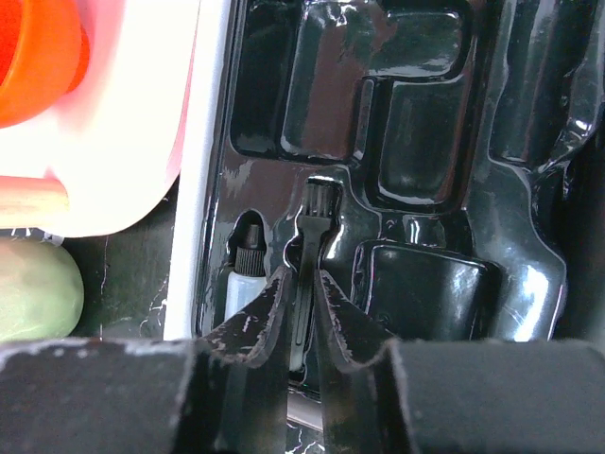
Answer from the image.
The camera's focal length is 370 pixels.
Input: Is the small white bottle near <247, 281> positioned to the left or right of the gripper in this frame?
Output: Left
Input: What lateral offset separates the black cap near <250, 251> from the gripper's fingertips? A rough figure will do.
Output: Left by 2 cm
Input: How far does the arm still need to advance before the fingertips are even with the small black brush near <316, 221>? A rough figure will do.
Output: Approximately 2 cm
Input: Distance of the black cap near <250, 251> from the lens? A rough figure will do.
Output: Approximately 16 cm
